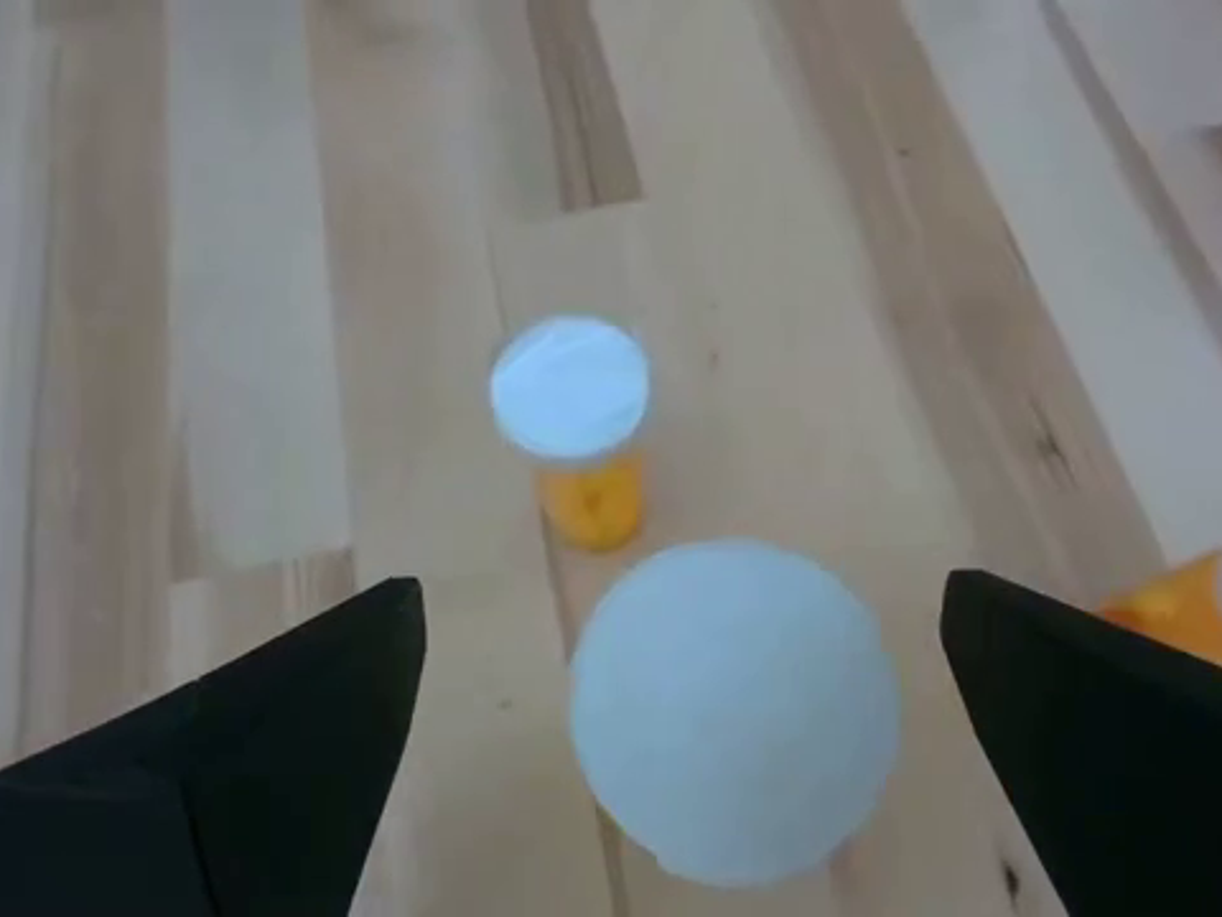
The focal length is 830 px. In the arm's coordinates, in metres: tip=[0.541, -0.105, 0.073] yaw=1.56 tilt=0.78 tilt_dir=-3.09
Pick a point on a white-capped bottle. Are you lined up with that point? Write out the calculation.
White-capped bottle: pixel (731, 706)
Where the gripper would land if lowered vertically: (679, 622)
Gap right in the image ≈ 0.007 m
Gap up in the image ≈ -0.011 m
Image right, in the arm's axes = (cos(yaw), sin(yaw)) = (cos(1.56), sin(1.56)) = (0.011, 1.000)
Image up, in the arm's axes = (-sin(yaw), cos(yaw)) = (-1.000, 0.011)
Move = gap right × image right + gap up × image up = 0.007 × (0.011, 1.000) + (-0.011) × (-1.000, 0.011) = (0.011, 0.007) m
Target = tip + move = (0.541, -0.105) + (0.011, 0.007) = (0.552, -0.098) m
Length of the move = √(0.011² + 0.007²) = 0.013 m
Lined up (within 0.02 m)? 0.013 < 0.02, so yes
